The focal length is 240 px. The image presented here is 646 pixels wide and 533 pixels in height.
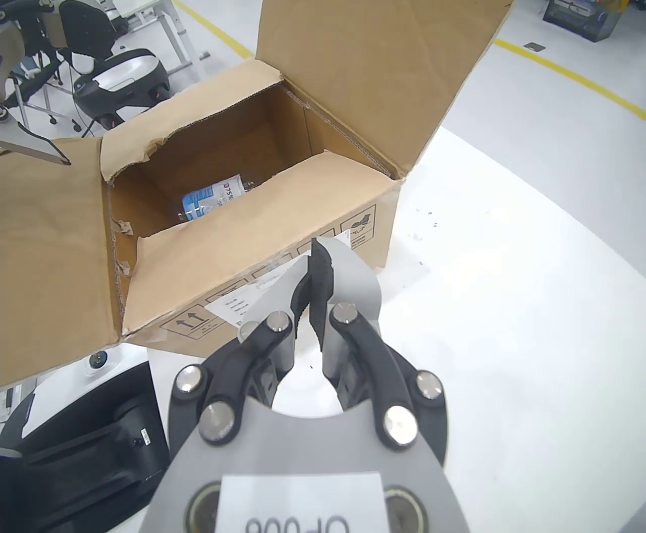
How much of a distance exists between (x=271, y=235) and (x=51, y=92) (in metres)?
3.75

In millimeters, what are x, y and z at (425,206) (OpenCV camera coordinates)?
(169, -81, 348)

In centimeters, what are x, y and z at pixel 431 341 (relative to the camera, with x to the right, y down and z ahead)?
(14.0, 9.1, 27.2)

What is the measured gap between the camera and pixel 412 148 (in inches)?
6.35

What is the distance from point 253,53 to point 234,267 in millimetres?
2650

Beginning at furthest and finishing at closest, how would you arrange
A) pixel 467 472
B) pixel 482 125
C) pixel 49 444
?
pixel 482 125
pixel 49 444
pixel 467 472

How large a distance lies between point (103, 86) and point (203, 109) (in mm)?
2058

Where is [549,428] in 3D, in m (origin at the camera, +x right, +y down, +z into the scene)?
(0.239, 0.164, 0.213)

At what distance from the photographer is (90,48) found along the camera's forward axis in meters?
0.19

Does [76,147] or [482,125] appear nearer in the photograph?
[76,147]

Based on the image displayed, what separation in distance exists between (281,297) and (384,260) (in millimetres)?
209

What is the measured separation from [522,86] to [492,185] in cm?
169.0

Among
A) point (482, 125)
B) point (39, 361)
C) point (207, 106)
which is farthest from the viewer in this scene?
point (482, 125)

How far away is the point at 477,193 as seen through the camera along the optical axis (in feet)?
1.12

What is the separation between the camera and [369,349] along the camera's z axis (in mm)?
73

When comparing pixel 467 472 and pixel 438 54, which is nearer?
pixel 438 54

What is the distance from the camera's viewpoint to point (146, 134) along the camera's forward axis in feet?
0.89

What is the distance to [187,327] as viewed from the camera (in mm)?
196

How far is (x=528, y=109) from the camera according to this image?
121.5 cm

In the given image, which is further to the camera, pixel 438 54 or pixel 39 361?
pixel 39 361

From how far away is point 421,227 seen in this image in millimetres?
336

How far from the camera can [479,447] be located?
221 millimetres

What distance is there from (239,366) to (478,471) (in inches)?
11.32
